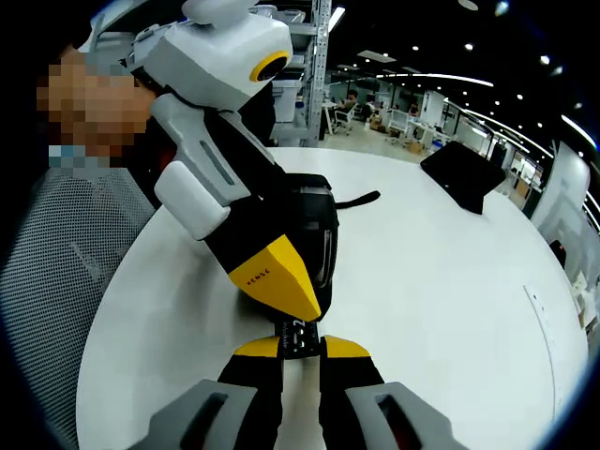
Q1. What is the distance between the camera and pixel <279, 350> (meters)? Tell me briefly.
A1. Roughly 0.089 meters.

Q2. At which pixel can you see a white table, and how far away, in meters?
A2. <441, 282>, 0.175 meters

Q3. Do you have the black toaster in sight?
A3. no

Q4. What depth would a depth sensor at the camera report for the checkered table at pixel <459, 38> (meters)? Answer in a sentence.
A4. I don't see the checkered table anywhere in the frame.

